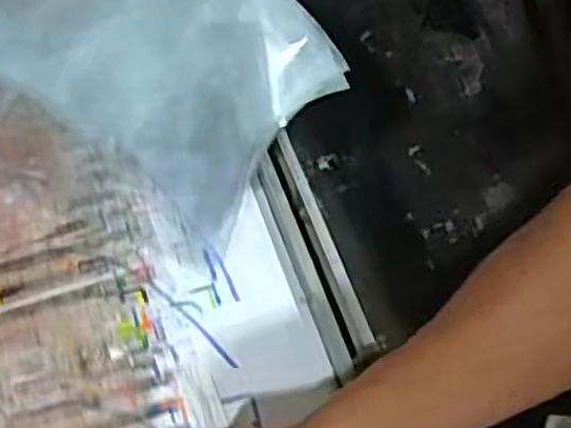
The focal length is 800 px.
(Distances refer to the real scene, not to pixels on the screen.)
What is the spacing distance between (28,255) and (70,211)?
56 mm

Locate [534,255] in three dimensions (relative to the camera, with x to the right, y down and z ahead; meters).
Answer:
(0.128, 0.021, 0.417)

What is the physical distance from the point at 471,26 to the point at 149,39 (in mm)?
1114

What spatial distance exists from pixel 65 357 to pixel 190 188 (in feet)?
0.622

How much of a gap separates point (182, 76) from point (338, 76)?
15.4 cm

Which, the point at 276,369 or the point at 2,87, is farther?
the point at 2,87

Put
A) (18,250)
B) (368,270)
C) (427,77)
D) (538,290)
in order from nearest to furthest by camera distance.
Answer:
(538,290)
(18,250)
(368,270)
(427,77)

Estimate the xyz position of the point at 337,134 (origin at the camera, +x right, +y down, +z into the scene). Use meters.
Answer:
(0.109, -0.171, 1.726)

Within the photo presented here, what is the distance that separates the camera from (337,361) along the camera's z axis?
645 millimetres

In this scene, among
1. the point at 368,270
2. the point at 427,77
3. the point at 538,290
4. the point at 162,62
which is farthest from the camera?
the point at 427,77

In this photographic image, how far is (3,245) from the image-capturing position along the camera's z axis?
0.729 meters

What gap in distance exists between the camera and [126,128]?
784mm

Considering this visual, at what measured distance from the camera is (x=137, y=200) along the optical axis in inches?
29.79

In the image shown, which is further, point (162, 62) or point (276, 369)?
point (162, 62)

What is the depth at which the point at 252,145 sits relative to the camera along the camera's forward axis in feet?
2.397

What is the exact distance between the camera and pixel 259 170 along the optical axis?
727 mm

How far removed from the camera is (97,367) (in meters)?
0.668

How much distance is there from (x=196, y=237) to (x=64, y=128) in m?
0.183

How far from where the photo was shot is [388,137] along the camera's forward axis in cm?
176.3

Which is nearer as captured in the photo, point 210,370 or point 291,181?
point 210,370

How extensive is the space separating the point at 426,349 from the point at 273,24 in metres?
0.453

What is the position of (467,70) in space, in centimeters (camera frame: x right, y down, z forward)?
(39.6, -31.2, 176.9)

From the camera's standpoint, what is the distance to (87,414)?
0.648 m
